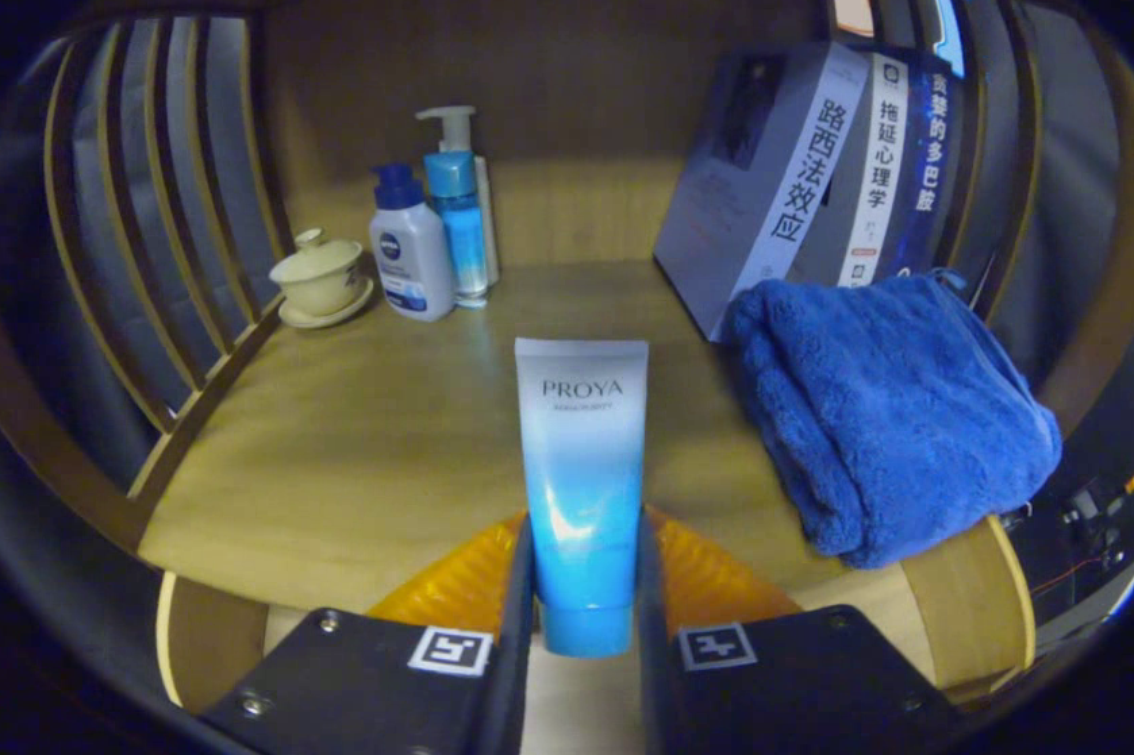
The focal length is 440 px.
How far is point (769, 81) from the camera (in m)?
0.237
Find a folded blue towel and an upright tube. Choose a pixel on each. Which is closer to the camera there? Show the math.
Folded blue towel: at (884, 415), depth ≈ 15.6 cm
Upright tube: at (581, 482), depth ≈ 12.1 cm
Depths: 12.1 < 15.6
Closer to the camera: upright tube
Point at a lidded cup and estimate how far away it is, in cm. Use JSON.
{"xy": [319, 277], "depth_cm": 29.6}
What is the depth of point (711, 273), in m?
0.310
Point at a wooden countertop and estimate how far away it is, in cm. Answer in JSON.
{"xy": [350, 455], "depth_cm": 21.8}
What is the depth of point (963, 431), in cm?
14.7
